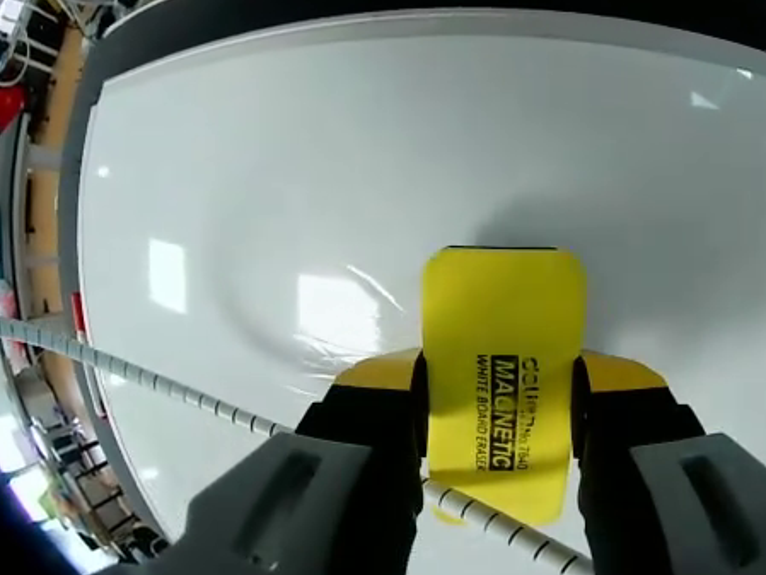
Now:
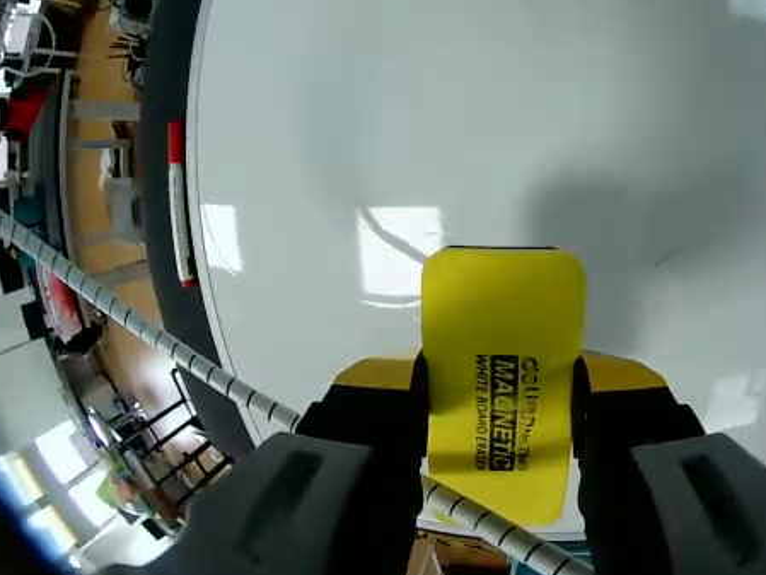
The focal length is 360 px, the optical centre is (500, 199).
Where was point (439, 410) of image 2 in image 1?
moved
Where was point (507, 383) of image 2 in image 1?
moved
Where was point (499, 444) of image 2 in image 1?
moved
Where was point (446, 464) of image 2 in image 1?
moved
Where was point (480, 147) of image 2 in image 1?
[246, 452]
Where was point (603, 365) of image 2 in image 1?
on the gripper
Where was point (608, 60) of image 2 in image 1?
hidden
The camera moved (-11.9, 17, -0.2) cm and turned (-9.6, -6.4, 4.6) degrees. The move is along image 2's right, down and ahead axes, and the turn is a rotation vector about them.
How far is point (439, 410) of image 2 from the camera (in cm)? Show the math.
Match in image 1: it moved, so can't triangulate
Depth ≈ 8.9 cm
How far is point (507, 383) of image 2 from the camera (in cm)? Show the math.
Match in image 1: it moved, so can't triangulate
Depth ≈ 8.9 cm
